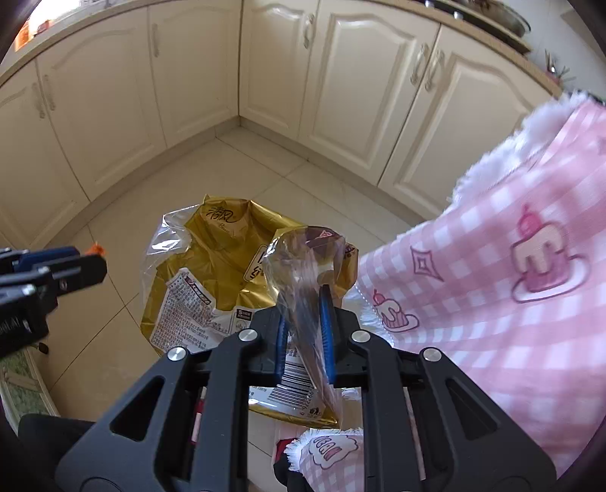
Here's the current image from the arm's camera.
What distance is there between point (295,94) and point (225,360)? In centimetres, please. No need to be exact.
97 centimetres.
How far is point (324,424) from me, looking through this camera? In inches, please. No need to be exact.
3 inches.
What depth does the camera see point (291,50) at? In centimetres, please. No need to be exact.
69 centimetres.
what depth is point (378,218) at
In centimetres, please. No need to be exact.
89 centimetres.
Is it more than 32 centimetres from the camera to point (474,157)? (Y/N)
Y.
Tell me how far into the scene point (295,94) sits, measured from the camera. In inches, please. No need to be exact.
33 inches.
